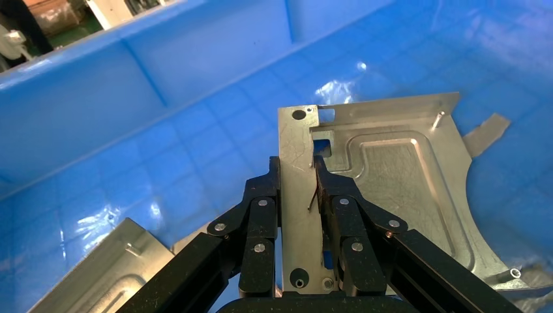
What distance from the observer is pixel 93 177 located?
0.30 m

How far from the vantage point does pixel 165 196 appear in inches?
10.59

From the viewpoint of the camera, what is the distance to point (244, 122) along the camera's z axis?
308 millimetres

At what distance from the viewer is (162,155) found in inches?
11.82

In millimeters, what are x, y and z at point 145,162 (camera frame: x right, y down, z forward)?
(-140, 3, 299)

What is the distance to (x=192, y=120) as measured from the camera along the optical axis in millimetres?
323

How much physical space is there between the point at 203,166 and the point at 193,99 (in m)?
0.10

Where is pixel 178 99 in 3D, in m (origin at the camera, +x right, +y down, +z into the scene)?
(-0.114, -0.070, 0.327)

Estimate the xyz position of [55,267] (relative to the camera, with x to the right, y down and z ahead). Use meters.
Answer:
(-0.196, 0.095, 0.248)

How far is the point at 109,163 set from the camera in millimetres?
307

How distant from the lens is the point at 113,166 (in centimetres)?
30.4

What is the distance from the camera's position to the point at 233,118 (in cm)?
31.4

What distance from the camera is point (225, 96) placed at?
1.107 ft
